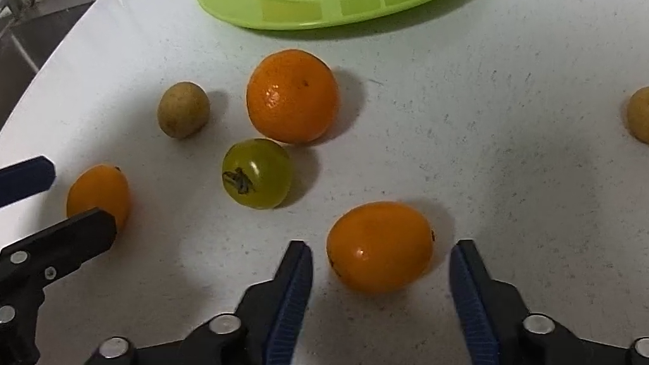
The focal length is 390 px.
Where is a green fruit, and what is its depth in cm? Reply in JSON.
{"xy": [257, 174], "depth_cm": 14.0}
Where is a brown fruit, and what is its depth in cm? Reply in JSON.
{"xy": [184, 111], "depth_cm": 16.8}
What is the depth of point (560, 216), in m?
0.142
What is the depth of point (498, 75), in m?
0.186
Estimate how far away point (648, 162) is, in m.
0.150
